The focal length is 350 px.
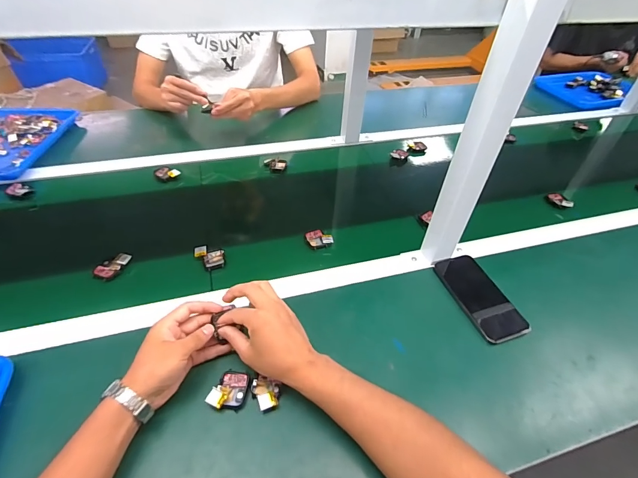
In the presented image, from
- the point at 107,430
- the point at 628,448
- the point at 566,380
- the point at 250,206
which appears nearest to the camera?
the point at 107,430

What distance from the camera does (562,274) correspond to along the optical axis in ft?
1.967

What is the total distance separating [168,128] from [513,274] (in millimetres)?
873

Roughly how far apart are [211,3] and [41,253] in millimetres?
1235

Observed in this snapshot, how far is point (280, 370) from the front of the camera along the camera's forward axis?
39.8 cm

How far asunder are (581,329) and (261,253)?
1.683 ft

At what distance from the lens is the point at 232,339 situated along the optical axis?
0.431 meters

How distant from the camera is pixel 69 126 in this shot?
2.890ft

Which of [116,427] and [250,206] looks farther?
[250,206]

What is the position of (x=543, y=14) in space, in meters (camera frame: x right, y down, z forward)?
(0.226, -0.226, 0.351)

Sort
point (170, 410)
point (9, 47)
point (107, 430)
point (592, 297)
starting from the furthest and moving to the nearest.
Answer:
point (9, 47), point (592, 297), point (170, 410), point (107, 430)

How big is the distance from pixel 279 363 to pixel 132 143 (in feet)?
2.516

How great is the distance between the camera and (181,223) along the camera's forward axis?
1155 mm

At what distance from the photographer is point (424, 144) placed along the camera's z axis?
897 millimetres

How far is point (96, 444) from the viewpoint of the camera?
1.118ft

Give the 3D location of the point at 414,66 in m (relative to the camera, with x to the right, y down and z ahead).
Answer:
(0.706, -1.272, 2.579)

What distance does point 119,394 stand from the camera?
14.54 inches

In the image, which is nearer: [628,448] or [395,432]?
[395,432]

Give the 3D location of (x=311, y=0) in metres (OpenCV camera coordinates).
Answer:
(-0.007, -0.223, 0.326)

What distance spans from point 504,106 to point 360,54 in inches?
16.99

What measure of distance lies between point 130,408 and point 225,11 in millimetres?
400

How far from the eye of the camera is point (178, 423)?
413 mm

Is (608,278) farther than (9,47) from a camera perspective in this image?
No
